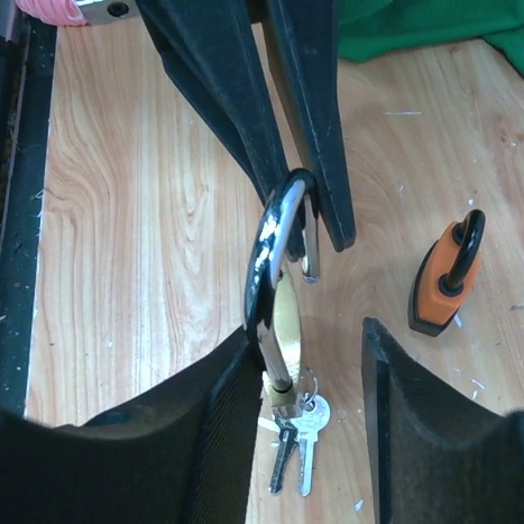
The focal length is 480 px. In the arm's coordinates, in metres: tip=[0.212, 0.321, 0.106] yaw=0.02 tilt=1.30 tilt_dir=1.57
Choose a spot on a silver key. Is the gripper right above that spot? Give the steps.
Silver key: at (310, 423)
Where the gripper would land: (308, 386)
Gap right in the picture ≈ 0.002 m
Gap up in the picture ≈ -0.017 m
Picture right, in the arm's axes = (cos(yaw), sin(yaw)) = (cos(0.02), sin(0.02)) = (1.000, 0.020)
Picture up, in the arm's axes = (-sin(yaw), cos(yaw)) = (-0.020, 1.000)
Move = gap right × picture right + gap up × picture up = 0.002 × (1.000, 0.020) + (-0.017) × (-0.020, 1.000) = (0.002, -0.017) m
Target = tip + move = (0.212, 0.321) + (0.002, -0.017) = (0.214, 0.304) m
Distance to move = √(0.002² + (-0.017)²) = 0.017 m
Lined up (within 0.02 m)? 0.017 < 0.02, so yes
